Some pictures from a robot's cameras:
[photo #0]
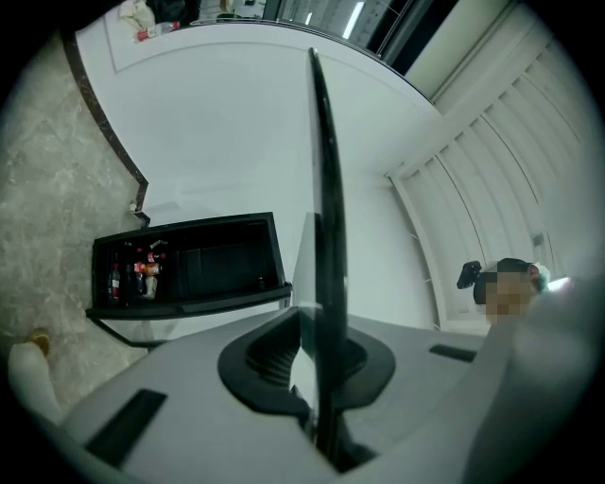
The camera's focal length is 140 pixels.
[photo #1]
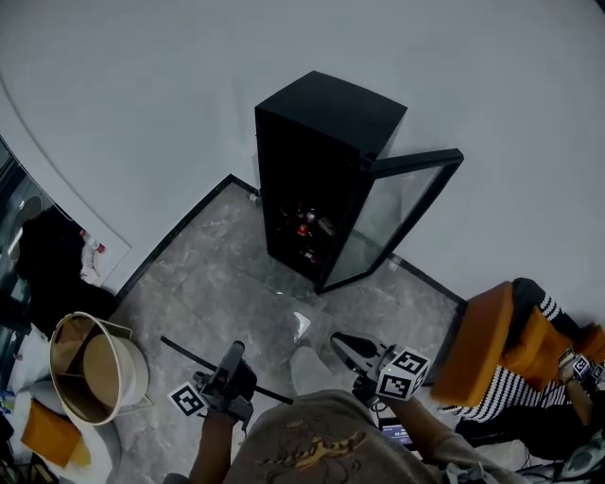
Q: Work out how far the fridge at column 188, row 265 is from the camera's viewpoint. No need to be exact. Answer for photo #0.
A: 73 centimeters
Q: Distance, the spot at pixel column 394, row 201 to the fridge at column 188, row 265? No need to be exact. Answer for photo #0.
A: 214 centimeters
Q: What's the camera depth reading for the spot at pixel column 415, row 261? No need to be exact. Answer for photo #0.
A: 141 centimeters
